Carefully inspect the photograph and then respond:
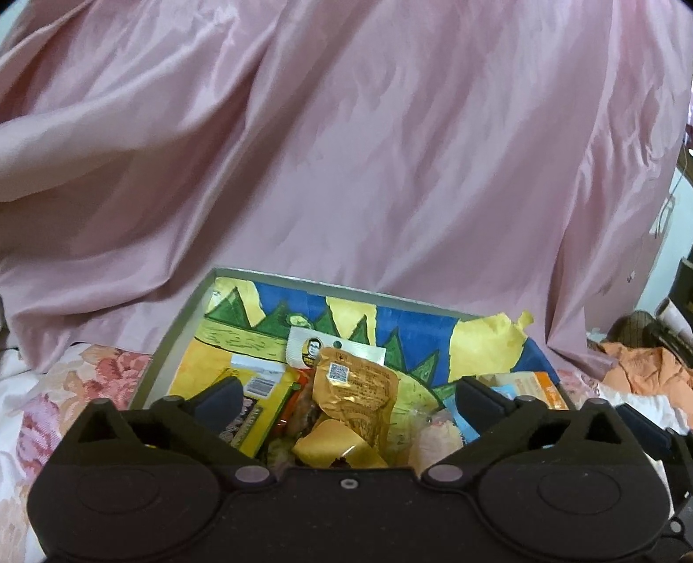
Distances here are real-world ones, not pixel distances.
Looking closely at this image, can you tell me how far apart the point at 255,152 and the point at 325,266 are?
157 mm

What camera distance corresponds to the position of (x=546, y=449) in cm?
5.8

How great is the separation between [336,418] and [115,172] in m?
0.229

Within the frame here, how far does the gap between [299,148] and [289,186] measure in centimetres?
4.8

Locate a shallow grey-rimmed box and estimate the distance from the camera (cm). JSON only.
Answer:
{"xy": [179, 322], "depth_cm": 23.2}

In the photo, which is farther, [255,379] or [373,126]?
[373,126]

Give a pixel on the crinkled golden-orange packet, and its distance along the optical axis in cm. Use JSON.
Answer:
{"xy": [354, 392], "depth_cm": 20.2}

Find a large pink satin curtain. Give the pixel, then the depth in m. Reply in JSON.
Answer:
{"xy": [347, 150], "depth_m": 0.365}

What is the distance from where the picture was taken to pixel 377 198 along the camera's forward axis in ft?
1.231

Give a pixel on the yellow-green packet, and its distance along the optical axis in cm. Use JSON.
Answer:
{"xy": [257, 407], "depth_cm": 17.9}

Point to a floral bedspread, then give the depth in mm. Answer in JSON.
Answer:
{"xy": [80, 383], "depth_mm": 173}

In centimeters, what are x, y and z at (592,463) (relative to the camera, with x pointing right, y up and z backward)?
(5.4, -3.9, -4.8)

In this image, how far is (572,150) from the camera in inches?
15.22

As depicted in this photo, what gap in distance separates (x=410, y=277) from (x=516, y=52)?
322mm

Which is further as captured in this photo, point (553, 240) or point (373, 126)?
point (553, 240)

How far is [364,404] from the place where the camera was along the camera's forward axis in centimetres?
19.6

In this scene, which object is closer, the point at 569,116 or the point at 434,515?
the point at 434,515

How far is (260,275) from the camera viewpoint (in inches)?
12.59

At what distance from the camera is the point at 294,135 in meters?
0.360

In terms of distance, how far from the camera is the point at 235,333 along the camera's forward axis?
0.282m

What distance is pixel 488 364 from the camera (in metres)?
0.325

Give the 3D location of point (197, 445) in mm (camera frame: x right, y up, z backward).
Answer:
(-36, -39, -65)
